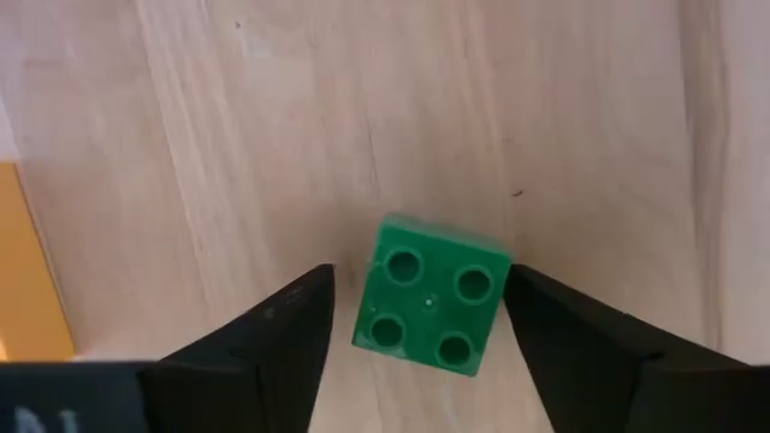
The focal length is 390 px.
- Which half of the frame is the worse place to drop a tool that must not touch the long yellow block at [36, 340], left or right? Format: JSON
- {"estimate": "left"}
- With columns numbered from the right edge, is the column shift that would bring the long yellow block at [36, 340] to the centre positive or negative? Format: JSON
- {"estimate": "negative"}
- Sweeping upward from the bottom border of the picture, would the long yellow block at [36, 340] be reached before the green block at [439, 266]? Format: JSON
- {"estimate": "yes"}
